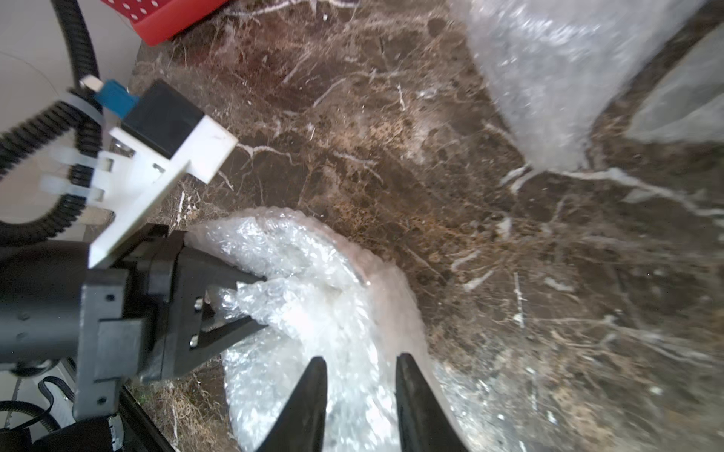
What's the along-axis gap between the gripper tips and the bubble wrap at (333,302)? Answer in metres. approximately 0.05 m
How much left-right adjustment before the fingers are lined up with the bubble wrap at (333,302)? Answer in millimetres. left: 17 mm
